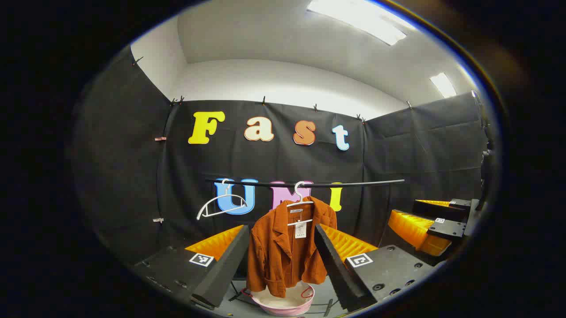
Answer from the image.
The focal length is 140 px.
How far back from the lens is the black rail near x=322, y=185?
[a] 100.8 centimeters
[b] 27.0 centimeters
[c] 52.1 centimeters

[c] 52.1 centimeters

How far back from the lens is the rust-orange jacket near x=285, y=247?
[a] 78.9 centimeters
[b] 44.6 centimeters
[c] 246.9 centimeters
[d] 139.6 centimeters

[b] 44.6 centimeters

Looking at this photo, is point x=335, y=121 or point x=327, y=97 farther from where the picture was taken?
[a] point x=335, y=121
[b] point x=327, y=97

[b] point x=327, y=97

